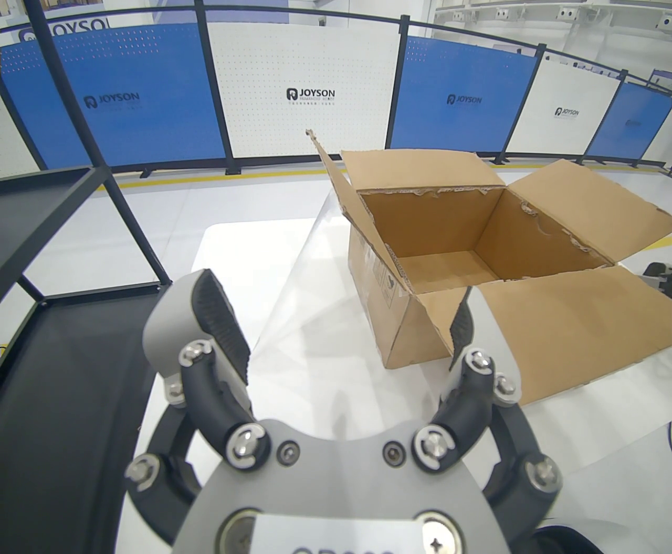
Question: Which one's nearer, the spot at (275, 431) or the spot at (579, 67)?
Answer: That would be the spot at (275, 431).

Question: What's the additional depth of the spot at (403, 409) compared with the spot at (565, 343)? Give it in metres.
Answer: About 0.12 m.

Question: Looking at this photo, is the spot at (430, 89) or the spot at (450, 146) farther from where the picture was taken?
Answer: The spot at (450, 146) lies farther out.

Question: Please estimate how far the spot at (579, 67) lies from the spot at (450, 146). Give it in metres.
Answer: Approximately 1.73 m.

